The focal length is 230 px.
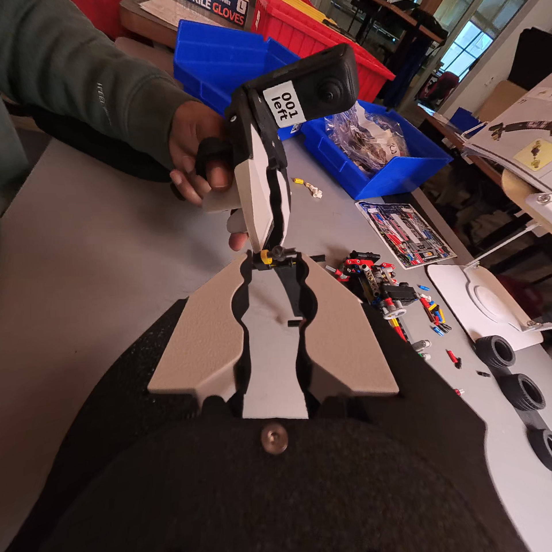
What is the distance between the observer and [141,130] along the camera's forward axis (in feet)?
0.834

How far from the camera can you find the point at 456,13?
409.9 centimetres

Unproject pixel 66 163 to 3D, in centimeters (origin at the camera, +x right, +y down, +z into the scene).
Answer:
(-23.5, -12.6, 25.9)

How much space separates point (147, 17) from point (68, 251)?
23.33 inches

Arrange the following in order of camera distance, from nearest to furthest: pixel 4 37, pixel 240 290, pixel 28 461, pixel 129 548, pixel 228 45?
pixel 129 548 < pixel 240 290 < pixel 28 461 < pixel 4 37 < pixel 228 45

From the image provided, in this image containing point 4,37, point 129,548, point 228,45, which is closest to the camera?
point 129,548

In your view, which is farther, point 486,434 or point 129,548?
point 486,434

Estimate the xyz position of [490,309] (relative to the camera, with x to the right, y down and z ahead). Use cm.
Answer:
(37.2, 5.8, 40.1)

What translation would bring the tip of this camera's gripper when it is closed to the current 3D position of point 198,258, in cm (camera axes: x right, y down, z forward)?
(-8.5, -0.5, 10.2)

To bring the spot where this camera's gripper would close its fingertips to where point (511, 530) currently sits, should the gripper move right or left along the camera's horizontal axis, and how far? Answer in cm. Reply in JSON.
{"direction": "right", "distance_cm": 4.2}

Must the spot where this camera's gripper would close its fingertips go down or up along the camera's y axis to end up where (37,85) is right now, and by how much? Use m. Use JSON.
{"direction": "up", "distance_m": 0.191}

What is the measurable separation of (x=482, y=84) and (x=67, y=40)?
5.628m

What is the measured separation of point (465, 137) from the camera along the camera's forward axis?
167.4cm

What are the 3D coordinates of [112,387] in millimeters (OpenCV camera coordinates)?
(-44, 30, 63)

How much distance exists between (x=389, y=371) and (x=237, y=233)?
0.556ft

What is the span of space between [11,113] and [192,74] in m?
0.247

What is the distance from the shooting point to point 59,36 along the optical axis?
0.769 ft

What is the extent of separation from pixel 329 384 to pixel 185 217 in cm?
26.8

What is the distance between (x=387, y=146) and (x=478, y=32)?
634.8 centimetres

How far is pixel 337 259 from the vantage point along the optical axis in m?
0.342

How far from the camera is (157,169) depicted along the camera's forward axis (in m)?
0.299

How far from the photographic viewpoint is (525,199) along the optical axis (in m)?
0.326

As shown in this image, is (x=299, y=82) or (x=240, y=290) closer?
(x=240, y=290)

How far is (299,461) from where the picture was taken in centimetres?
4.6

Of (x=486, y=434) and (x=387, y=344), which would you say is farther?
(x=486, y=434)

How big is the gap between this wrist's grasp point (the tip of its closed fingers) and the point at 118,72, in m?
0.272

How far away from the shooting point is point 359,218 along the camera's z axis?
0.432 meters
